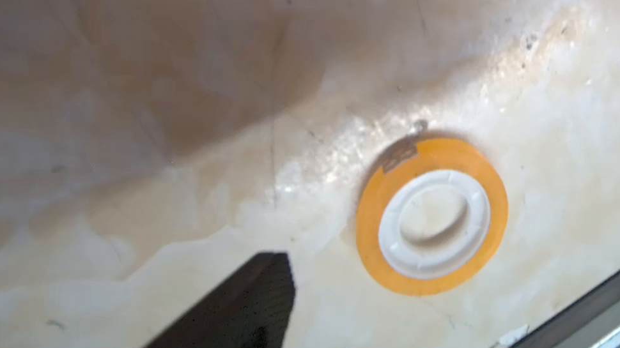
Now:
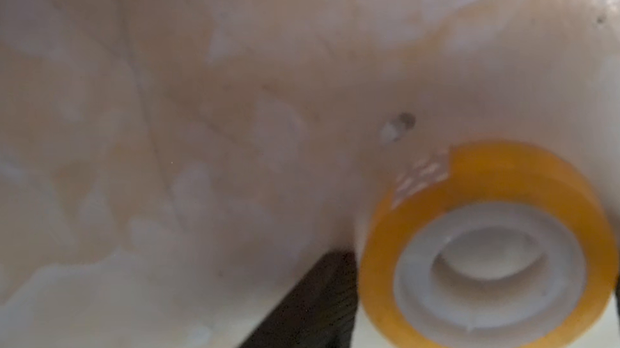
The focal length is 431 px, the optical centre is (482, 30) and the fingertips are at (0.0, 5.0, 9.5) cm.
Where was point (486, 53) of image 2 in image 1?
[467, 84]
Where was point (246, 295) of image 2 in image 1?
[306, 254]
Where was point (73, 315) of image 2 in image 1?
[174, 284]
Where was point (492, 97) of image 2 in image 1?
[469, 108]
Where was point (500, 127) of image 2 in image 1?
[473, 126]
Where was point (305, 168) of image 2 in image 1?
[361, 157]
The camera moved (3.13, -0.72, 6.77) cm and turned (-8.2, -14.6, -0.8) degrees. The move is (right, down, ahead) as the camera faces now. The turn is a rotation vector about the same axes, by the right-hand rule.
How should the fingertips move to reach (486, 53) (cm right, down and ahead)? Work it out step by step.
Same point in image 1: (467, 84)
Lens distortion: small
With the camera's turn undone = (467, 84) rotated by (8.2, 14.6, 0.8) degrees = (578, 23)
Parallax in x = 578 - 486 = 92 px
Pixels from centre = 578 - 482 = 96 px
Depth = (focal length × move right - pixels from centre × move ahead) / parallax = (431 × 3.13 - 96 × 6.77) / 92 = (1349.03 - 649.92) / 92 = 699.11 / 92 = 7.6 cm
Right of the camera = (x - centre x) × depth / focal length = (486 - 482) × 7.6 / 431 = 0.1 cm
Down from the camera = (y - centre y) × depth / focal length = (53 - 30) × 7.6 / 431 = 0.4 cm
From the fingertips = (right, down, depth) - fingertips = (0.1, 0.4, 7.6) - (0.0, 5.0, 9.5) = (0.1, -4.6, -1.9) cm
If I closed now, would that point be between the fingertips? no
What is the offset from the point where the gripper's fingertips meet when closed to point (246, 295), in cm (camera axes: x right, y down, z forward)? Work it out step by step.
Same point in image 1: (306, 254)
Lens distortion: small
With the camera's turn undone = (306, 254) rotated by (8.2, 14.6, 0.8) degrees = (429, 168)
Parallax in x = 429 - 246 = 183 px
Pixels from centre = 429 - 482 = -53 px
Depth = (focal length × move right - pixels from centre × move ahead) / parallax = (431 × 3.13 - (-53) × 6.77) / 183 = (1349.03 - (-358.81)) / 183 = 1707.84 / 183 = 9.3 cm
Right of the camera ≈ -5.1 cm
Down from the camera ≈ 5.4 cm
From the fingertips = (right, down, depth) - fingertips = (-5.1, 5.4, 9.3) - (0.0, 5.0, 9.5) = (-5.1, 0.4, -0.2) cm
If I closed now, would that point be between the fingertips? no
